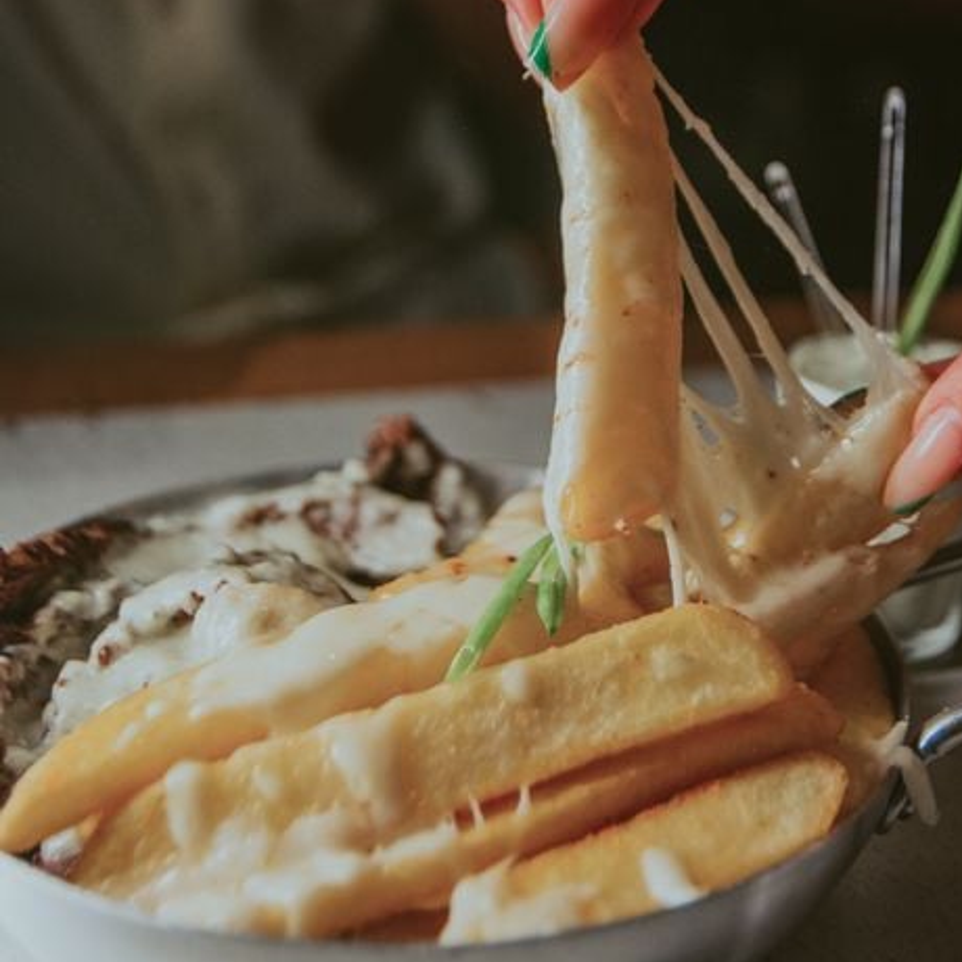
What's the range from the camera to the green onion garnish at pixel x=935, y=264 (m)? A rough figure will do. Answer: 0.53
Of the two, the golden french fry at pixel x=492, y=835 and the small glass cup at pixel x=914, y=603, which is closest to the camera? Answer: golden french fry
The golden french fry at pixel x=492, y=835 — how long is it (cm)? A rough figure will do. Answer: 11
